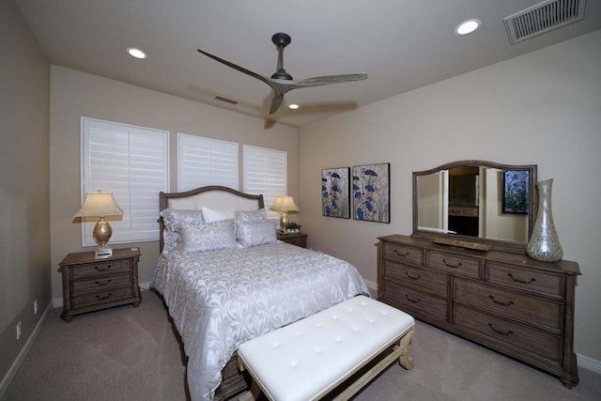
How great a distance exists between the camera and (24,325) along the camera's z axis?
2041mm

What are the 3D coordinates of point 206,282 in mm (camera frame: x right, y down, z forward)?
(-766, 664, 1925)

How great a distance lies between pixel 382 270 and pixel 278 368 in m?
2.05

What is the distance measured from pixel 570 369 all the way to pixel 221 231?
337cm

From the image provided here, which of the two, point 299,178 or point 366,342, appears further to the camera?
point 299,178

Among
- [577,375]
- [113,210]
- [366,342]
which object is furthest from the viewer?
[113,210]

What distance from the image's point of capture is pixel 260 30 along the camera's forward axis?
2061 mm

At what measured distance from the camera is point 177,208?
3422 mm

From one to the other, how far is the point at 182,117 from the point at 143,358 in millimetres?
3083

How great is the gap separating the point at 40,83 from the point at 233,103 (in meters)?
2.10

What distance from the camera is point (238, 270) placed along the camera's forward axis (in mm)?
2143

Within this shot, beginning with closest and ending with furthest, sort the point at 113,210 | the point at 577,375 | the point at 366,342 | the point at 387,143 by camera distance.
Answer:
the point at 366,342 → the point at 577,375 → the point at 113,210 → the point at 387,143

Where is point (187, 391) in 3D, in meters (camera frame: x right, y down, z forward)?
(-0.82, 1.37, 1.71)

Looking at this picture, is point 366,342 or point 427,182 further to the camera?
point 427,182

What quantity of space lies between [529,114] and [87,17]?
13.2 feet

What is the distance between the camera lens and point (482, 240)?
101 inches

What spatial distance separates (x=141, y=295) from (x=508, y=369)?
13.1 feet

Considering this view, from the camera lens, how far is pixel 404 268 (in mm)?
2793

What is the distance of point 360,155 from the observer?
3.81 m

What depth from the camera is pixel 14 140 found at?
1.90 meters

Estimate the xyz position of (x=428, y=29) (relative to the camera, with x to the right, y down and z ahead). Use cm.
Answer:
(109, -145, 201)

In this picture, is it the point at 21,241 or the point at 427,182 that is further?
the point at 427,182

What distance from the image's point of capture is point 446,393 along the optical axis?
5.64 ft
